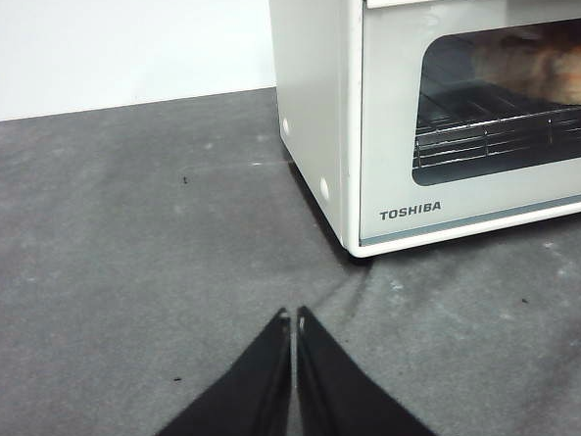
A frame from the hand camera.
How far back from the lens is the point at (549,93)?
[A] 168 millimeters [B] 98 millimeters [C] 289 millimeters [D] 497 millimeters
C
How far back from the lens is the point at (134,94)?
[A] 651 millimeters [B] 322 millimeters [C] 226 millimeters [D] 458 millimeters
A
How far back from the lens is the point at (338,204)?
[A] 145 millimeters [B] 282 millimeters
B
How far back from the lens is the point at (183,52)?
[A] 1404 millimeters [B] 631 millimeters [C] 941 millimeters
B
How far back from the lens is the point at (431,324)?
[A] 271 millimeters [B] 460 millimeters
A
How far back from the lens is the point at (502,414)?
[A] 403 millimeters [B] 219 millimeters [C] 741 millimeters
B
